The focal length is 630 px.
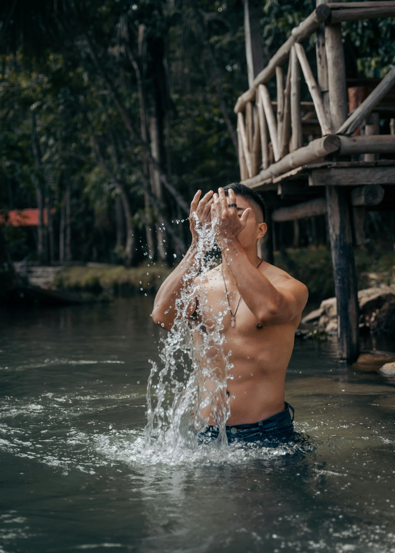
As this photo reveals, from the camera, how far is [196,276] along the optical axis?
3881 mm

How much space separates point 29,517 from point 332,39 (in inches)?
224

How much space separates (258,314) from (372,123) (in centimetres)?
568

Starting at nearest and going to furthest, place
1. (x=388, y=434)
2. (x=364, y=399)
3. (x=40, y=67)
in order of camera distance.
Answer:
1. (x=388, y=434)
2. (x=364, y=399)
3. (x=40, y=67)

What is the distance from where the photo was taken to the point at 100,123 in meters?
22.8

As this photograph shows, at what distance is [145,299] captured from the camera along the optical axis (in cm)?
2014

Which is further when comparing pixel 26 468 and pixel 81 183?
pixel 81 183

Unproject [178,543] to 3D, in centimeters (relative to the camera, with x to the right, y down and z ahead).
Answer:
(-8, 112, 266)

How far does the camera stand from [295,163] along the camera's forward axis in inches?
281

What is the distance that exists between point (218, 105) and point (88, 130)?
5.16 metres

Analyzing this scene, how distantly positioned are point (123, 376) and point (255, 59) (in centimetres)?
662

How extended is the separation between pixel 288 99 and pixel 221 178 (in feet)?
57.7

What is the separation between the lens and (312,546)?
258cm

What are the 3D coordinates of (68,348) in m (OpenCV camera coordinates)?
(-1.96, 1.09, 9.59)

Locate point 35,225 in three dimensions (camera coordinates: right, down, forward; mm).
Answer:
(-8848, -2765, 34469)

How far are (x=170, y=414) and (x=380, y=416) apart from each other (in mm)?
1785

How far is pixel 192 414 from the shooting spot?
374 centimetres

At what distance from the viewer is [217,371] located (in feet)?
11.6

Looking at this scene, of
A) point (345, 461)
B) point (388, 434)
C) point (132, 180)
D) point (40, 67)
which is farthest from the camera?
point (132, 180)

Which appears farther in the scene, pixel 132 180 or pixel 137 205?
pixel 137 205

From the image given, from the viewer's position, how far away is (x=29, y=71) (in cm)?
1580

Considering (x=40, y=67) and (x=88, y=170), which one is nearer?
(x=40, y=67)

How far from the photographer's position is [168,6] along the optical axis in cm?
1714
